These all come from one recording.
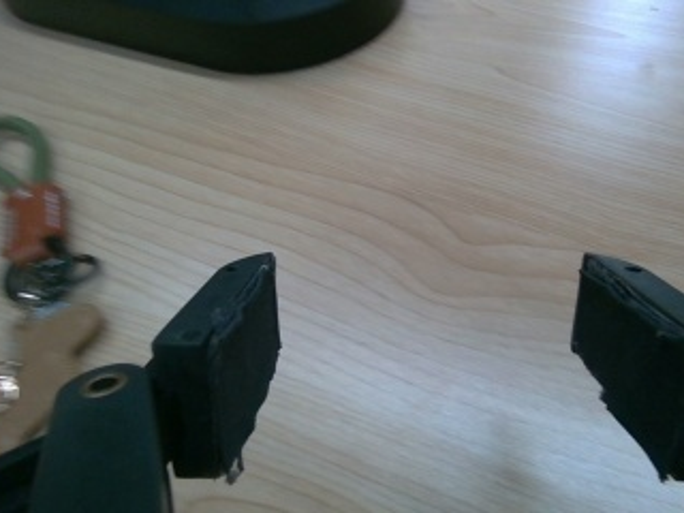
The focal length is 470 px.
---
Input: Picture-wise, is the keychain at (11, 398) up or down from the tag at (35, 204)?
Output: down
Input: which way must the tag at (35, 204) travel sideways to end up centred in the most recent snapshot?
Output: right
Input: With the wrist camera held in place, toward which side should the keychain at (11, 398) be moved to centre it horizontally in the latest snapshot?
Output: right
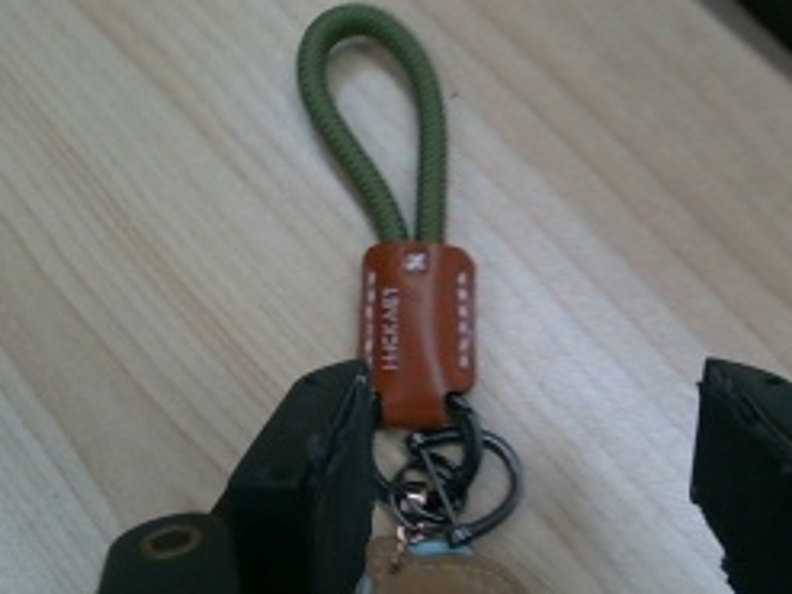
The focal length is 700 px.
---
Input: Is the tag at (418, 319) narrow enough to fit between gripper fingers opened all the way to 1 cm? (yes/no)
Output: No.
